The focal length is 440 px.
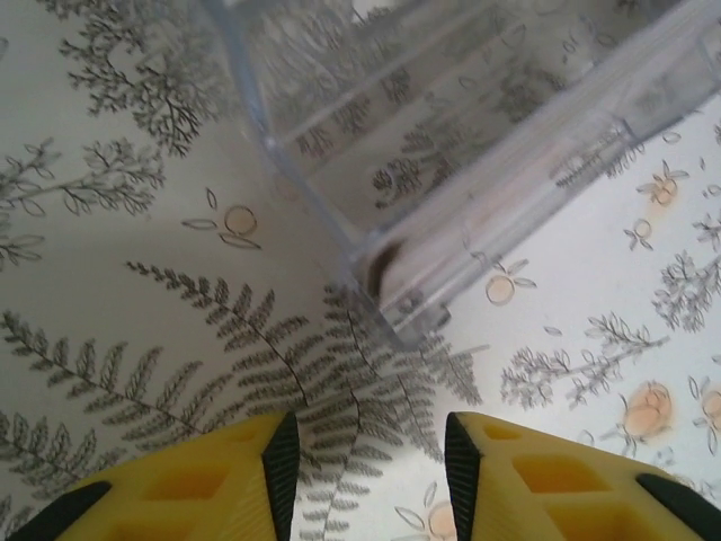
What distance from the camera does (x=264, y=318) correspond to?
11.1 centimetres

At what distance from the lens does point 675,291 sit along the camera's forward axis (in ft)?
0.453

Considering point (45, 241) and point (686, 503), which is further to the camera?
point (45, 241)

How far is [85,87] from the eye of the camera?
100 mm

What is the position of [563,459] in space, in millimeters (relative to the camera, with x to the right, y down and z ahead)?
(32, 30, 70)

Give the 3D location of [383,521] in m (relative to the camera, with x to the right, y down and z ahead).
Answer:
(0.005, 0.068, 0.119)

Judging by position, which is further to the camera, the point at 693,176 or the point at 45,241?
the point at 693,176

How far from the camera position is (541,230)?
12.7cm

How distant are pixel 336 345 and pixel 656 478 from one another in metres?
0.073

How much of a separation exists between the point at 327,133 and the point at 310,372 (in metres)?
0.062

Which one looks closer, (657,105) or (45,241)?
(45,241)

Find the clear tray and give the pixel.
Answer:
(394, 272)

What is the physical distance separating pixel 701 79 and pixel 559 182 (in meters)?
0.062

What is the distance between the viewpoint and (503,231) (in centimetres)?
12.4

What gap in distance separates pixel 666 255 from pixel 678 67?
0.194 feet

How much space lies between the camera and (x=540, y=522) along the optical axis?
5.4cm

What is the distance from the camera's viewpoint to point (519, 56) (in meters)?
0.124

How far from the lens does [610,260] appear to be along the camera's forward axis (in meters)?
0.133
